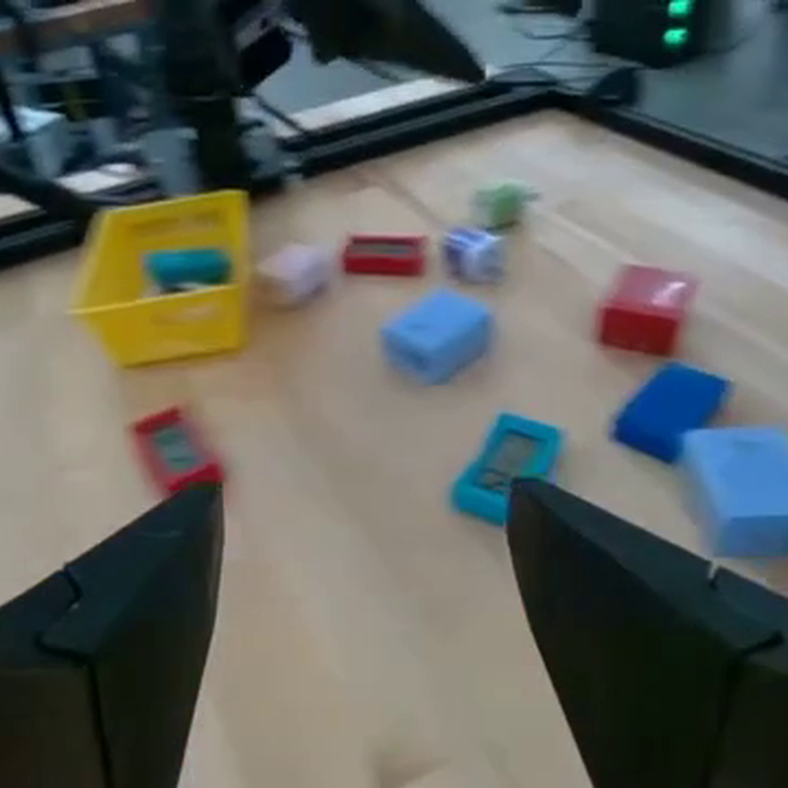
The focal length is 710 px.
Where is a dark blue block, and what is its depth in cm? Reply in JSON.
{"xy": [673, 406], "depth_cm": 37.1}
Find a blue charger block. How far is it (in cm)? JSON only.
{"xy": [765, 513], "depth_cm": 29.9}
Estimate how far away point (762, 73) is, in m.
2.981
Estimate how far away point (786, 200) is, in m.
0.544
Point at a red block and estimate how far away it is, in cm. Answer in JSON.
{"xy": [653, 292], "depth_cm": 43.2}
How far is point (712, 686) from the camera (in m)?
0.061
